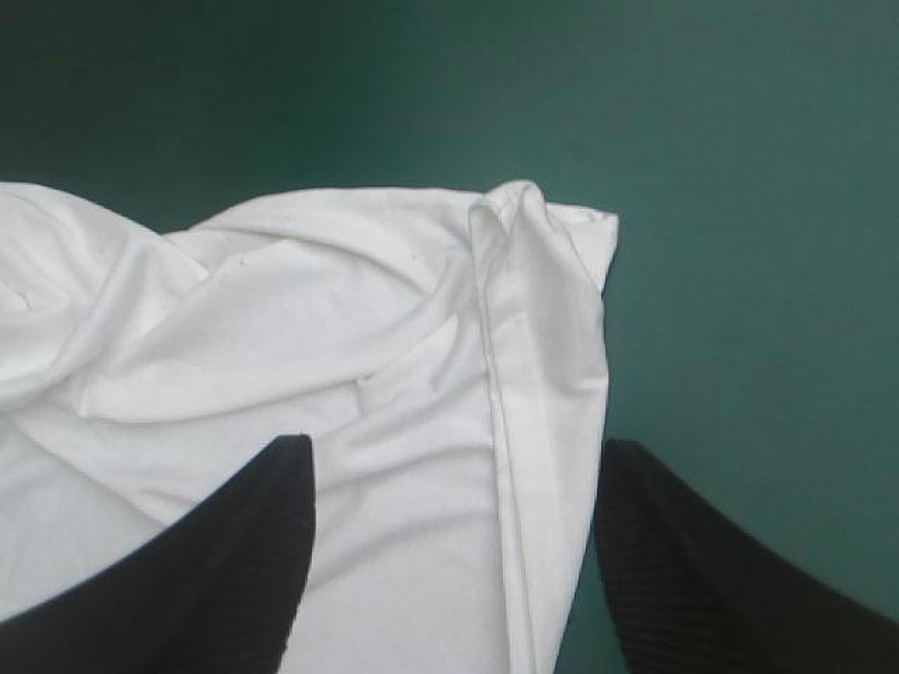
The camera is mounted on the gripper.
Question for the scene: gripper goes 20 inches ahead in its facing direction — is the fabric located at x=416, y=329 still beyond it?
no
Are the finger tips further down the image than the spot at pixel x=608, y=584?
no
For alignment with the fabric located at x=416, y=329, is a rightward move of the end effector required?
no
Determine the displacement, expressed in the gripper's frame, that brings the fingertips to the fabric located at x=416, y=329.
0.8 inches left, 3.0 inches down, 10.0 inches forward
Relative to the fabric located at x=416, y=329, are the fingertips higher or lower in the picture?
lower
